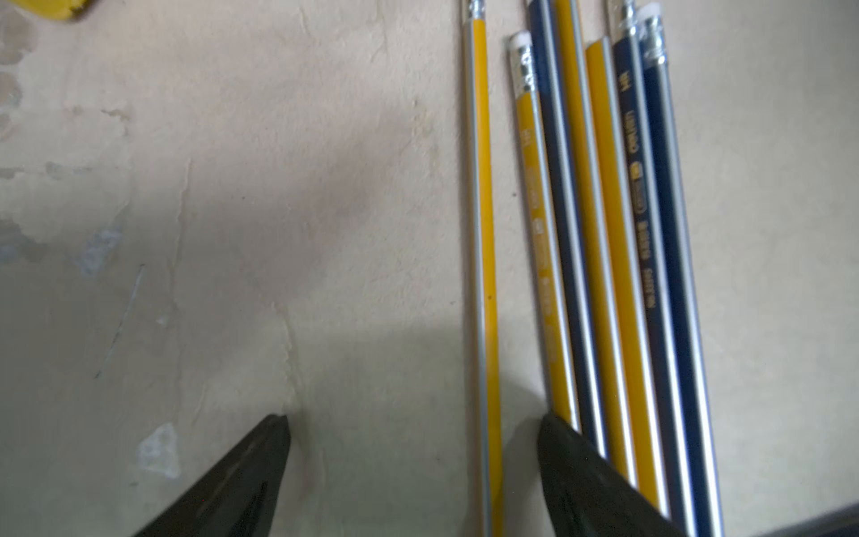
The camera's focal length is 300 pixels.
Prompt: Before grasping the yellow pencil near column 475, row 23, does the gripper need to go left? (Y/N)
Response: N.

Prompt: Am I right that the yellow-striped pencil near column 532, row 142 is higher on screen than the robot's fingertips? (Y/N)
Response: Y.

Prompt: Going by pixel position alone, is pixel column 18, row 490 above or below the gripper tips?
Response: Below.

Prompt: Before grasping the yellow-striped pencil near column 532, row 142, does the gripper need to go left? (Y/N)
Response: N.

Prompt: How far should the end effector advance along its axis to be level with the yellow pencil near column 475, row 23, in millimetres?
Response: Around 55 mm.

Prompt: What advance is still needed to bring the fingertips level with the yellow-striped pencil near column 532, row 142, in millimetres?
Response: Around 37 mm.

